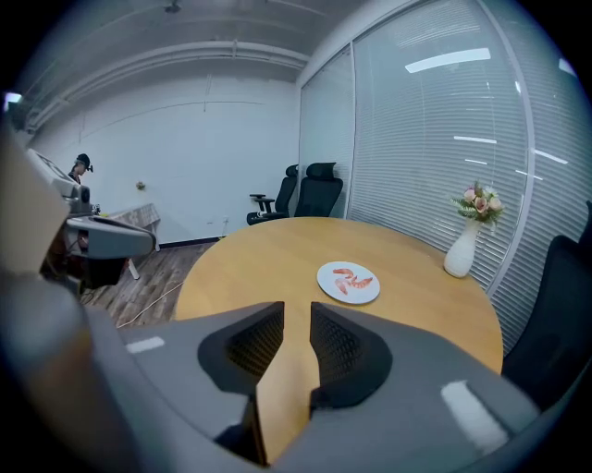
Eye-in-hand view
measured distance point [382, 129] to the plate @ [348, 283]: 0.97 m
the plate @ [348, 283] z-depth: 0.31 m
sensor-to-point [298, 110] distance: 1.61 m
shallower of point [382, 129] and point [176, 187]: Point [382, 129]
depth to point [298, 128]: 1.73 m
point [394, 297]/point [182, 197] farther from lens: Point [182, 197]
